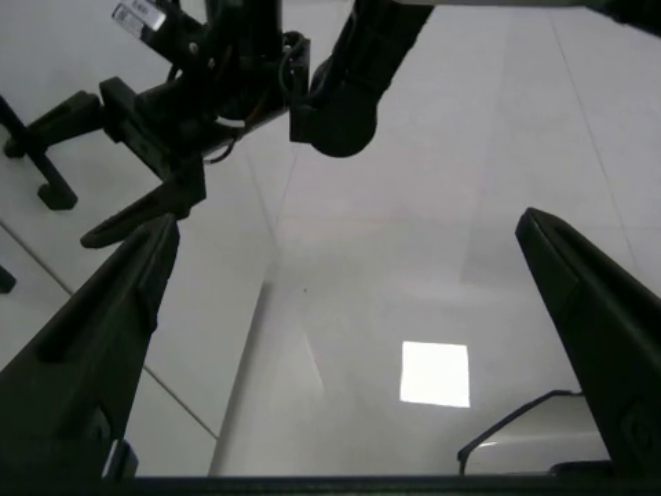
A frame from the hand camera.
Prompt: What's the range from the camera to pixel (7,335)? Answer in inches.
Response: 12.9 inches

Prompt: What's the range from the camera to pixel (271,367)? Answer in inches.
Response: 33.8 inches

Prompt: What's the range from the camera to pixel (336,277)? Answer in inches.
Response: 38.2 inches

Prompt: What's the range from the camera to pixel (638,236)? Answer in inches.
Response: 39.8 inches

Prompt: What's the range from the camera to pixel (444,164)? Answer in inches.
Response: 45.8 inches

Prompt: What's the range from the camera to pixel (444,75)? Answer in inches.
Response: 55.5 inches

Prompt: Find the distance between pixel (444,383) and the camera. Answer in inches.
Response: 32.2 inches

